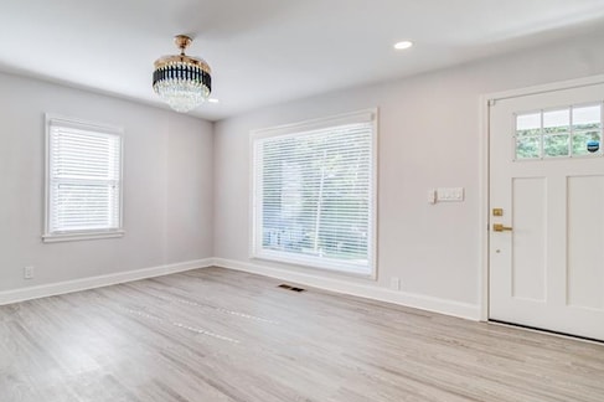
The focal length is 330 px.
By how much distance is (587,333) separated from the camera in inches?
124

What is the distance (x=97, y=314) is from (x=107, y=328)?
0.46 m

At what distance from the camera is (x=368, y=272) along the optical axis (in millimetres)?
4244

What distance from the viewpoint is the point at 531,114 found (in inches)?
134

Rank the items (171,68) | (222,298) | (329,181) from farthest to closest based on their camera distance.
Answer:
(329,181), (222,298), (171,68)

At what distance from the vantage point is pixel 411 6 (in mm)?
2584

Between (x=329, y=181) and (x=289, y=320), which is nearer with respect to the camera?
(x=289, y=320)

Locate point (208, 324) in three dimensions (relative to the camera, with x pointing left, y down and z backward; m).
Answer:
(0.92, 1.21, -3.11)

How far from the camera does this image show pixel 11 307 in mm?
3318

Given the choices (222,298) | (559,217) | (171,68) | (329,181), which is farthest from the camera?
(329,181)

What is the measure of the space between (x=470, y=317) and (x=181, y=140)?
4721 mm

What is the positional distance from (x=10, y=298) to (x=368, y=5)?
4746 millimetres

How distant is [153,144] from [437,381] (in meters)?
4.68

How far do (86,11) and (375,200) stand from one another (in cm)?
347

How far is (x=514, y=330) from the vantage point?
3.32 m

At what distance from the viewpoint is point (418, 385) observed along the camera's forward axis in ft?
7.38

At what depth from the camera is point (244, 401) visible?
194cm

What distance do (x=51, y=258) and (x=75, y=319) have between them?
1.25 meters

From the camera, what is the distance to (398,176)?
407 cm

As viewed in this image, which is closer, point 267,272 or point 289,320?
point 289,320

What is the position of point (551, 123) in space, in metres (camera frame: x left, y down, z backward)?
(-2.28, -0.72, -3.32)

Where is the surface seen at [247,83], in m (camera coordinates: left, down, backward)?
(0.71, -1.47, -4.08)
